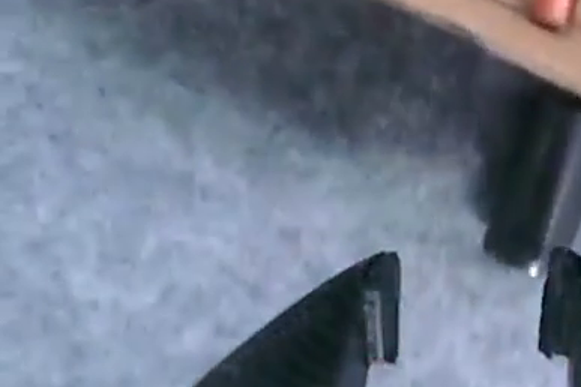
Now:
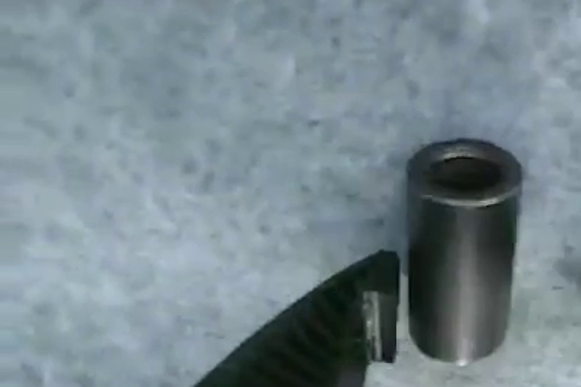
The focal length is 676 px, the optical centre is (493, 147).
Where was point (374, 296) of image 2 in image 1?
on the gripper
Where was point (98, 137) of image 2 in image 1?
out of view
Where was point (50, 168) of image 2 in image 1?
out of view
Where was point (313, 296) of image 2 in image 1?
on the gripper
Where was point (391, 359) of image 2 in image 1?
on the gripper
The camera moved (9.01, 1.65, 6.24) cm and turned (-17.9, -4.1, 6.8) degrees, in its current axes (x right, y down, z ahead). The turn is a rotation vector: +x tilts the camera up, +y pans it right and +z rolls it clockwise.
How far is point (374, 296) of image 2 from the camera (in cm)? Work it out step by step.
In image 1: it moves with the camera, so can't triangulate
Estimated depth ~ 10.8 cm
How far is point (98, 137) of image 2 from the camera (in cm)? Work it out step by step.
In image 1: out of view, so can't triangulate
Estimated depth ~ 11.7 cm
